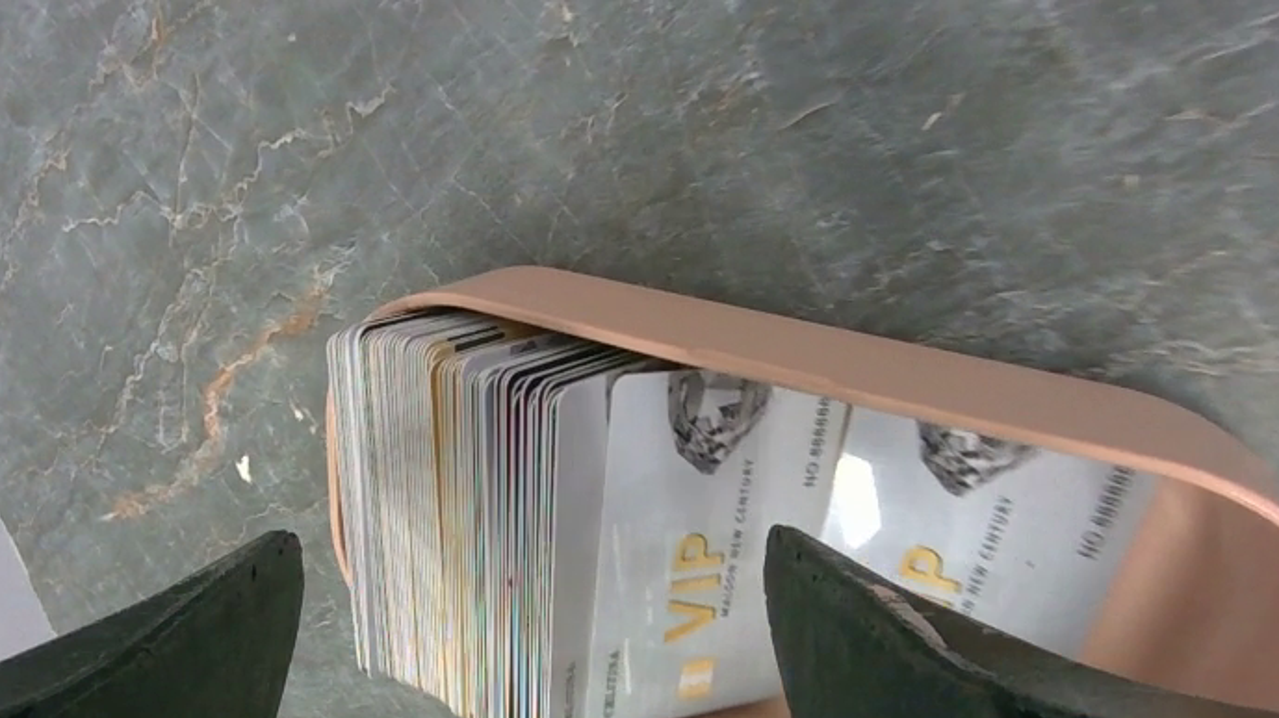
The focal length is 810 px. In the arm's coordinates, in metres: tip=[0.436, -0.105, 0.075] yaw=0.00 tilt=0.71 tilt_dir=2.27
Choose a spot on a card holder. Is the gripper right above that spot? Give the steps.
Card holder: pixel (1201, 631)
Where the gripper would land: (537, 540)
Gap right in the picture ≈ 0.114 m
Gap up in the picture ≈ -0.017 m
Picture right, in the arm's axes = (cos(yaw), sin(yaw)) = (cos(0.00), sin(0.00)) = (1.000, 0.000)
Picture up, in the arm's axes = (-sin(yaw), cos(yaw)) = (0.000, 1.000)
Move = gap right × picture right + gap up × picture up = 0.114 × (1.000, 0.000) + (-0.017) × (0.000, 1.000) = (0.114, -0.017) m
New position = tip + move = (0.436, -0.105) + (0.114, -0.017) = (0.550, -0.122) m
Length of the move = √(0.114² + (-0.017)²) = 0.115 m
Lined up (within 0.02 m)? 0.115 ≥ 0.02, so no
